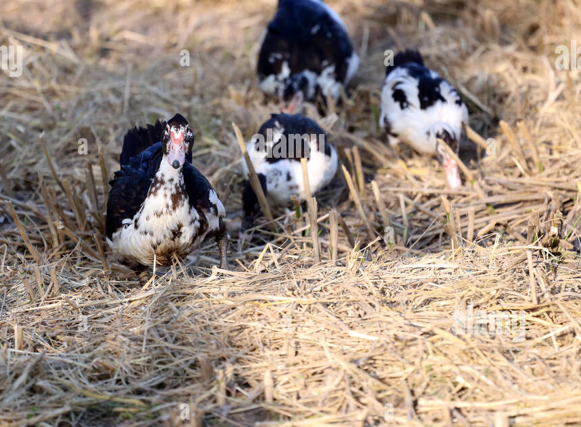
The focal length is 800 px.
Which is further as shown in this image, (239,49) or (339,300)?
(239,49)

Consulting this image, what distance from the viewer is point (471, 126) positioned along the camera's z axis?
565cm

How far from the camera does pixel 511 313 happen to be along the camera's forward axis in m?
3.37

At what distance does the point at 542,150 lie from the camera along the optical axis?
5.11m

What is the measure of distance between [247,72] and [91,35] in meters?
1.38

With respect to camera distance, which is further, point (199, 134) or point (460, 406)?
point (199, 134)

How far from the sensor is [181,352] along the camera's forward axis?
3.33 metres

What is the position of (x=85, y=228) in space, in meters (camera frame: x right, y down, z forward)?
(-1.12, 0.08, 4.37)

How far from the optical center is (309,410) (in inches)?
118

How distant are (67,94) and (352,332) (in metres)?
3.57

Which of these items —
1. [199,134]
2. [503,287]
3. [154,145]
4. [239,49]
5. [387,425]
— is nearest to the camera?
[387,425]

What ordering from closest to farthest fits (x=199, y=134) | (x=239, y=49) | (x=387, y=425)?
(x=387, y=425) → (x=199, y=134) → (x=239, y=49)

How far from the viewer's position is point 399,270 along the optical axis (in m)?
3.76

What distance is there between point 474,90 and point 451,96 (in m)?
0.61

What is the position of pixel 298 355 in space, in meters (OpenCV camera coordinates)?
(0.03, 0.57, 3.26)

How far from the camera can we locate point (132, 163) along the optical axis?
4.37 metres

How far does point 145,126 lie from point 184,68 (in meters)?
0.97

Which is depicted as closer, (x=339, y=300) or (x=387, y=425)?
(x=387, y=425)

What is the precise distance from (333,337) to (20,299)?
1.53m

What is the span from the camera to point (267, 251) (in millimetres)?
4258

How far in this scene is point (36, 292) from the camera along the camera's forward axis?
3.83 m

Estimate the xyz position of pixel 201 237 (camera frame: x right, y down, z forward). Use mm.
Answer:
(-440, 119, 3964)

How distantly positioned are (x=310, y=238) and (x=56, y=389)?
1.66 m
